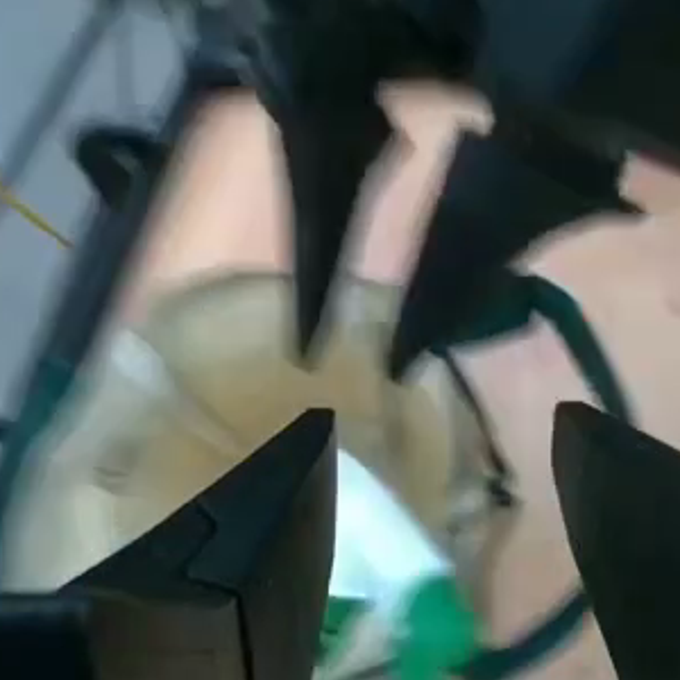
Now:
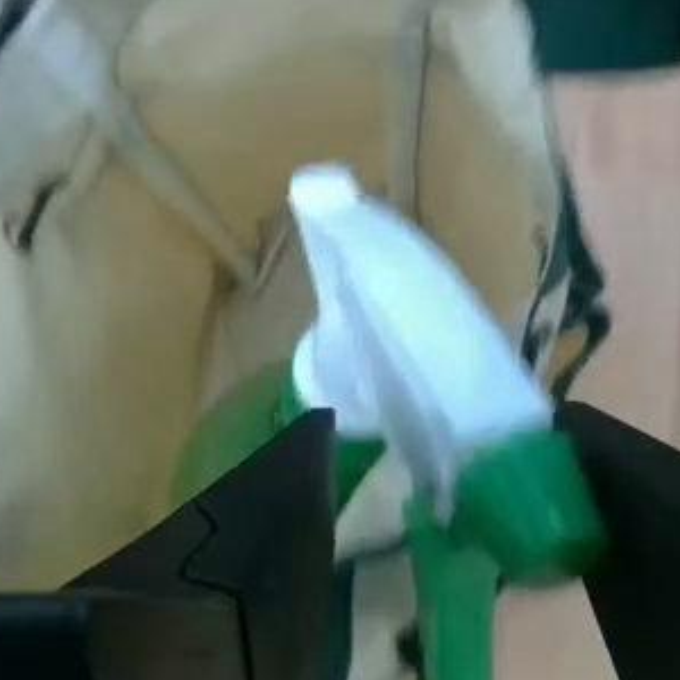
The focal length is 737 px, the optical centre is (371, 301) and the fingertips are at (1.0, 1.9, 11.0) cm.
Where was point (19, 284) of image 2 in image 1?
[112, 514]
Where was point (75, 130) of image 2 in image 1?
[145, 410]
